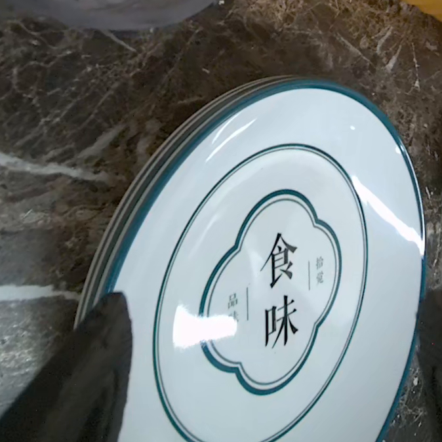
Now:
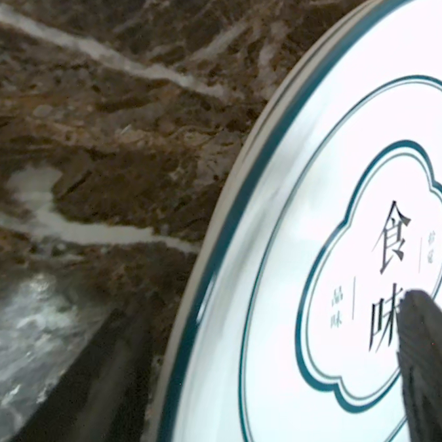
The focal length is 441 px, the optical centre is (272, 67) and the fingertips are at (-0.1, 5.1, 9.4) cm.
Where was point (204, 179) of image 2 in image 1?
[95, 244]
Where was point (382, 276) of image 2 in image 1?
[273, 289]
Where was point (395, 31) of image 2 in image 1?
[246, 121]
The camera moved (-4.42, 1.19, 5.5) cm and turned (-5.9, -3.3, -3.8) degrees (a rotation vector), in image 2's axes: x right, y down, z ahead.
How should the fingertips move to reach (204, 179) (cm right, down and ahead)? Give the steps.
Same point in image 1: (95, 244)
Lens distortion: small
Without the rotation = (95, 244) rotated by (5.9, 3.3, 3.8) degrees = (120, 180)
Shift in x = 120 - 204 = -84 px
Pixels from centre = 120 - 272 = -152 px
Depth = (focal length * move right - pixels from centre * move ahead) / shift = (441 * (-4.42) - (-152) * 5.5) / (-84) = (-1949.22 - (-836)) / (-84) = -1113.22 / (-84) = 13.3 cm
Right of the camera ~ -2.0 cm
Down from the camera ~ 3.1 cm
Offset = (right, down, depth) - fingertips = (-2.0, 3.1, 13.3) - (-0.1, 5.1, 9.4) = (-1.9, -2.0, 3.9) cm
Between the fingers? no
